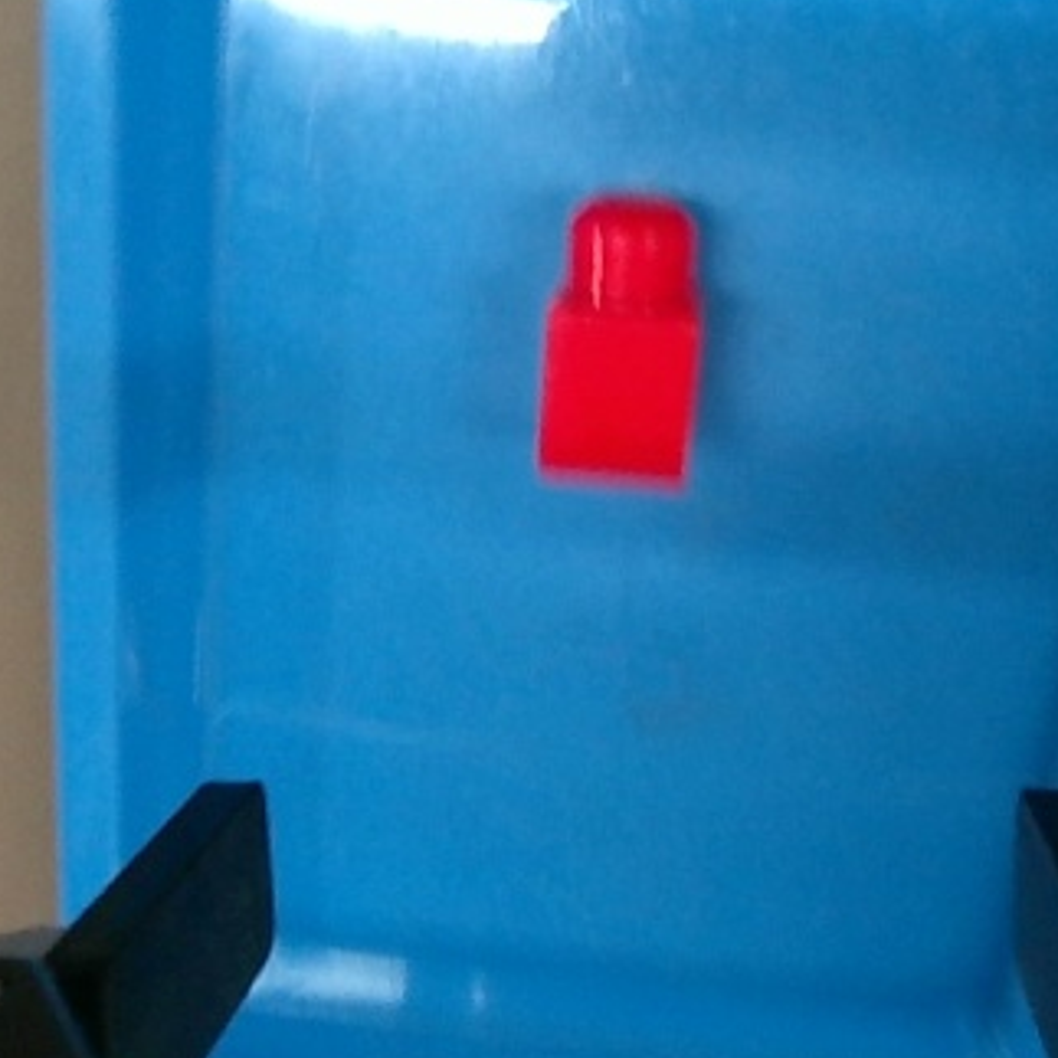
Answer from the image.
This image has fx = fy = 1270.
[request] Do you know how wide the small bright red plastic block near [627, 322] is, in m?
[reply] 0.030 m or so.
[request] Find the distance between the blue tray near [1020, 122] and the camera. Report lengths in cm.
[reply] Looks like 27.6 cm.
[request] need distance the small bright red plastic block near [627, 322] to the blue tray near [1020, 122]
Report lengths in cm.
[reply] It's about 9.7 cm.
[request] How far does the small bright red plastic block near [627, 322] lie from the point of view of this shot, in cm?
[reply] It's about 25.5 cm away.
